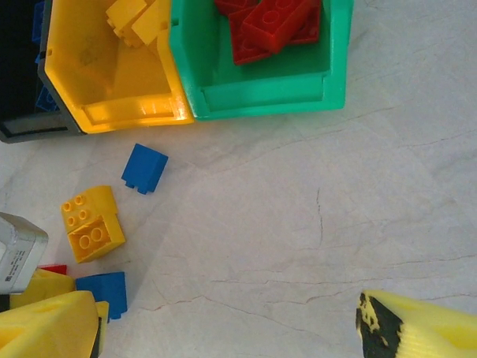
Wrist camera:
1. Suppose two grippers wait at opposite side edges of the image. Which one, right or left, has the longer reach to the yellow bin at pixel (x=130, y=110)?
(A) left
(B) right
(B) right
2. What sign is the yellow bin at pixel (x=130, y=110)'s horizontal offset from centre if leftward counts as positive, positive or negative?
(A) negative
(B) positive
(B) positive
